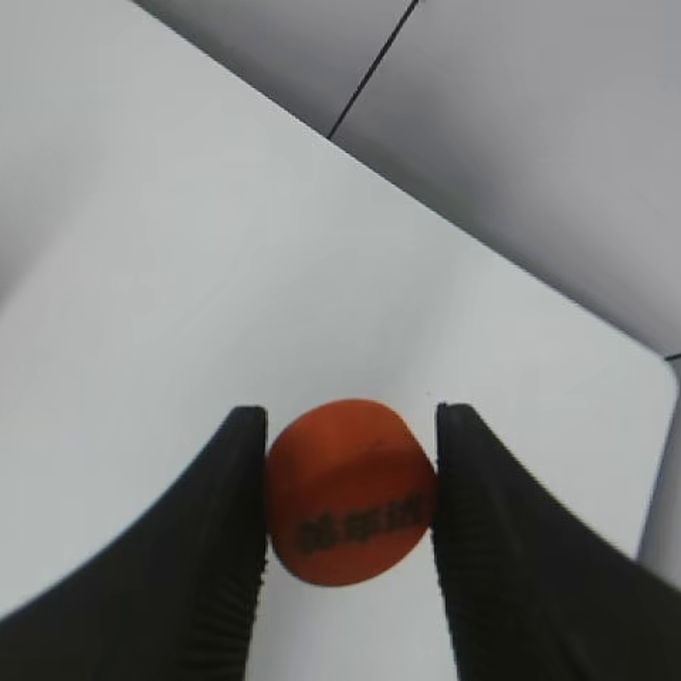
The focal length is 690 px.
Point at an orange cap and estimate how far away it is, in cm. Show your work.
Position in the image: (351, 491)
Opposite edges: (351, 399), (351, 585)
Size in the image = 585 - 399 = 186 px
Real size ~ 3.0 cm
Distance = focal length * real size / size in the image = 690 * 3.0 / 186 = 11.1 cm
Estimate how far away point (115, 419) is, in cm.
46.4
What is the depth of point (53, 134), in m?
0.494
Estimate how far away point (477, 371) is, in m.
0.557
